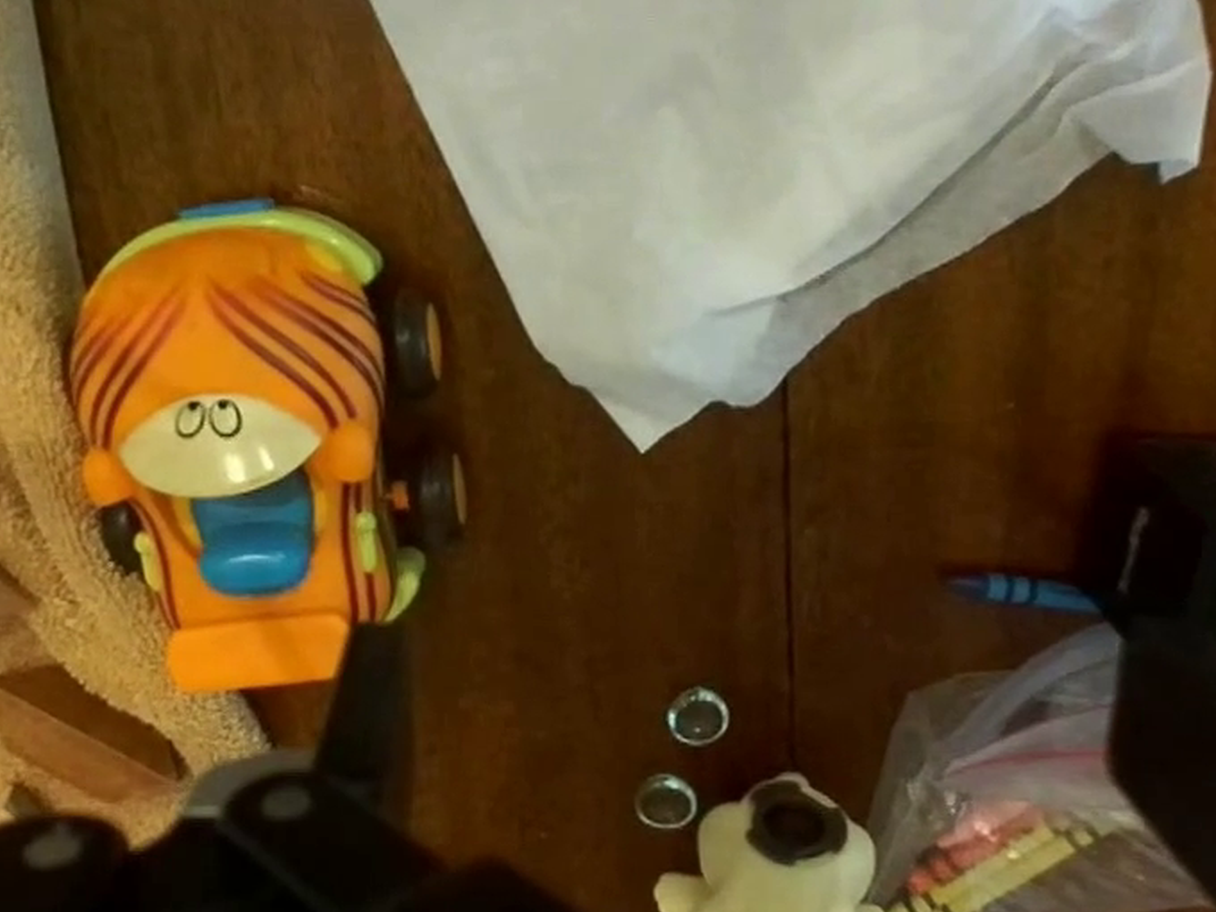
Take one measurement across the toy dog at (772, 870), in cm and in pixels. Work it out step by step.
Real size ~ 6.9 cm
Edge pixels: (654, 887), (875, 856)
Size in the image = sqrt((875 - 654)**2 + (887 - 856)**2) = 223 px
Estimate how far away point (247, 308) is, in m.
0.31
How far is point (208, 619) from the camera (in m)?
0.34
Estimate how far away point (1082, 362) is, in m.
0.36
